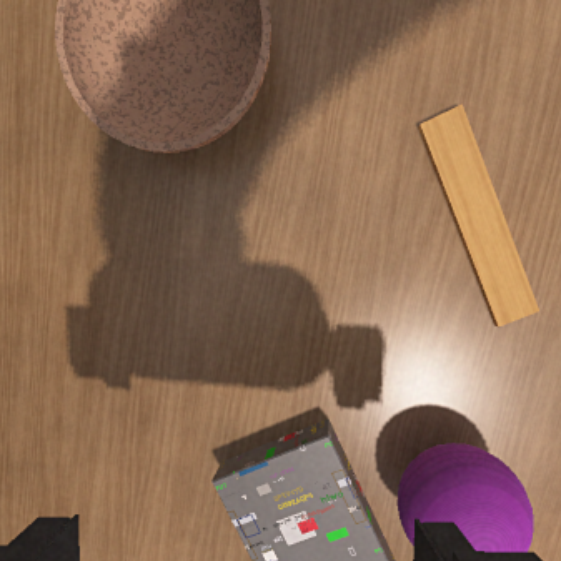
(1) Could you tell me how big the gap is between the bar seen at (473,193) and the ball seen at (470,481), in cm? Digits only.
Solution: 5.8
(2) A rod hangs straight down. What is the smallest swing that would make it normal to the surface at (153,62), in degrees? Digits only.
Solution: 0
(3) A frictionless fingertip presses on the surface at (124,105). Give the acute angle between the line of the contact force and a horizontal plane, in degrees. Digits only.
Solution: 50
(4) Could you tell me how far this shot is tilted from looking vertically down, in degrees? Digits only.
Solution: 7
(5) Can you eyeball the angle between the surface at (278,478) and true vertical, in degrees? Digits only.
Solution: 90
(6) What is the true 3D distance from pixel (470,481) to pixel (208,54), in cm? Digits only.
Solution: 22.5
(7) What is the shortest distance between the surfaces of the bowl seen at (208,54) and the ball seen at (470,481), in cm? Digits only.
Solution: 17.1
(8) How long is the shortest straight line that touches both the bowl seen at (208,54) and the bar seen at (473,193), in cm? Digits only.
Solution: 7.3
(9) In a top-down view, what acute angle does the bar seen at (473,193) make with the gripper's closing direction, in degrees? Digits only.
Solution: 65
